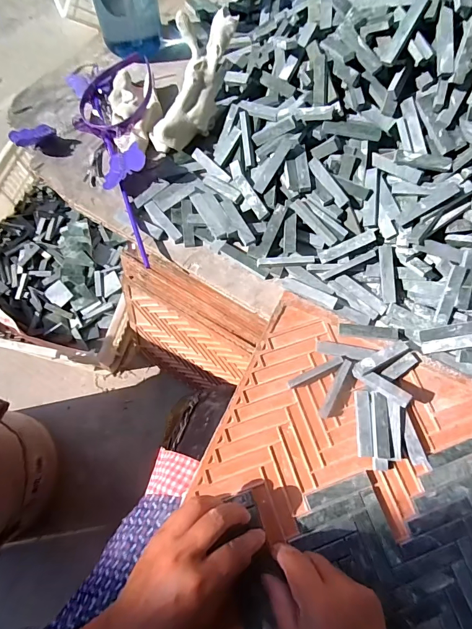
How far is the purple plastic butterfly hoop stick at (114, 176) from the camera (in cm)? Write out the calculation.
Edge pixels: (148, 61), (144, 266)
True size ~ 24.8 cm
Size in the image = sqrt((148 - 144)**2 + (266 - 61)**2) = 205 px
Focal length ~ 370 px
Distance from the camera = focal length * true size / size in the image = 370 * 24.8 / 205 = 44.8 cm
